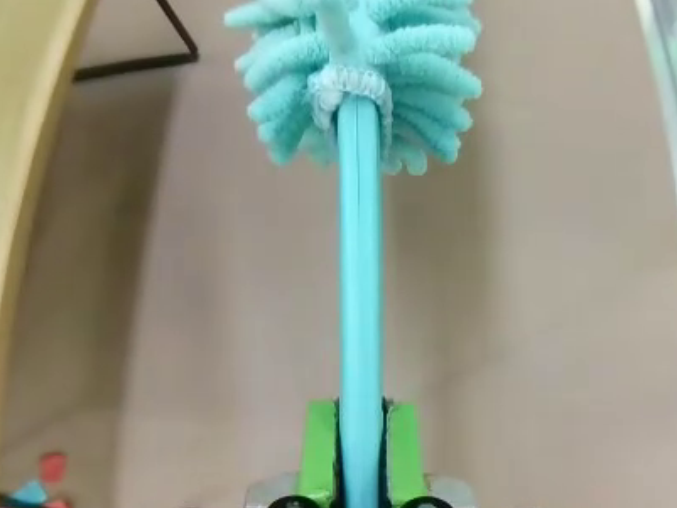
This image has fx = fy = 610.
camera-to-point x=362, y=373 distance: 12.8 cm
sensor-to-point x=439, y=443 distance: 37.8 cm
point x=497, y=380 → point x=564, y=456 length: 6.7 cm
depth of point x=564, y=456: 35.8 cm
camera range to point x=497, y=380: 38.3 cm
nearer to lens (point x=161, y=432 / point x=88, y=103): point x=161, y=432
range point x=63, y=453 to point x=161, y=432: 9.1 cm
